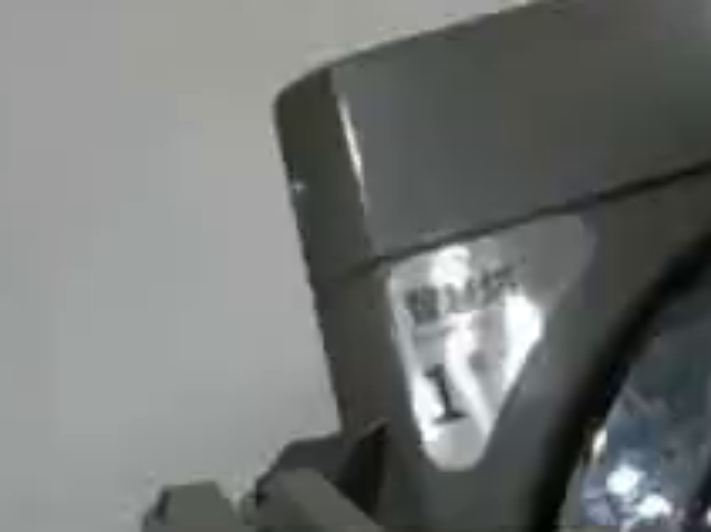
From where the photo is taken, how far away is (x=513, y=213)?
641 mm

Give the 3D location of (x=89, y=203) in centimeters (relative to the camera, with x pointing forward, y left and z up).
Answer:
(143.6, 31.7, 7.9)

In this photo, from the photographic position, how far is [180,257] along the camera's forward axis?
4.602ft

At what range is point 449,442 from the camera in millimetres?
618

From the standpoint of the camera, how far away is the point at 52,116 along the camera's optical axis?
1477 mm

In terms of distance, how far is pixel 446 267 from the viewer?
640 mm

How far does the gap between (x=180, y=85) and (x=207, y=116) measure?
57mm

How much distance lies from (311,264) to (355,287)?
0.04 metres

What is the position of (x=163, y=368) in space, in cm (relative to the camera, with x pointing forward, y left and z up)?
(136.6, 21.6, -11.7)

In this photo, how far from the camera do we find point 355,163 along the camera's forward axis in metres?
0.67

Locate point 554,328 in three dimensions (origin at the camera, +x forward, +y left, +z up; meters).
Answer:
(0.623, -0.113, -0.035)

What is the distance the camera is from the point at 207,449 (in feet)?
4.38

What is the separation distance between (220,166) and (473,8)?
0.39m

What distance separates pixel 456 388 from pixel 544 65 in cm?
20.0

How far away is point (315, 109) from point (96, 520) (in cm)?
78.4

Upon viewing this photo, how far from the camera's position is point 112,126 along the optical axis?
57.59 inches

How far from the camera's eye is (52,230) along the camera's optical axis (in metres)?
1.43
